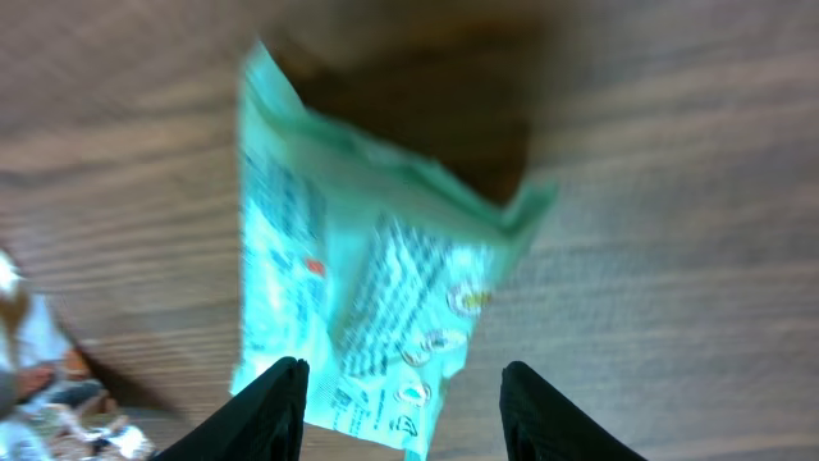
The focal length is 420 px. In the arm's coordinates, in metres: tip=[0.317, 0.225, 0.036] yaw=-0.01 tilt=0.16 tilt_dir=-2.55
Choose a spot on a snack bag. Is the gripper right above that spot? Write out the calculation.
Snack bag: pixel (64, 423)
Where the gripper would land: (423, 271)
Error right in the image ≈ -0.143 m
Error up in the image ≈ -0.073 m
Image right, in the arm's axes = (cos(yaw), sin(yaw)) = (cos(-0.01), sin(-0.01)) = (1.000, -0.010)
Image up, in the arm's axes = (-sin(yaw), cos(yaw)) = (0.010, 1.000)
Move = error right · image right + error up · image up = -0.143 · (1.000, -0.010) + (-0.073) · (0.010, 1.000) = (-0.144, -0.072) m
Goal = tip + move = (0.317, 0.225) + (-0.144, -0.072) = (0.173, 0.153) m
Length of the move = √((-0.144)² + (-0.072)²) = 0.161 m
Lined up (within 0.02 m)? 0.161 ≥ 0.02, so no
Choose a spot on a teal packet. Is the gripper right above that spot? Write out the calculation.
Teal packet: pixel (334, 277)
Where the gripper would land: (423, 271)
Error right in the image ≈ -0.021 m
Error up in the image ≈ 0.012 m
Image right, in the arm's axes = (cos(yaw), sin(yaw)) = (cos(-0.01), sin(-0.01)) = (1.000, -0.010)
Image up, in the arm's axes = (-sin(yaw), cos(yaw)) = (0.010, 1.000)
Move = error right · image right + error up · image up = -0.021 · (1.000, -0.010) + 0.012 · (0.010, 1.000) = (-0.021, 0.012) m
Goal = tip + move = (0.317, 0.225) + (-0.021, 0.012) = (0.296, 0.237) m
Length of the move = √((-0.021)² + 0.012²) = 0.024 m
Lined up (within 0.02 m)? 0.024 ≥ 0.02, so no
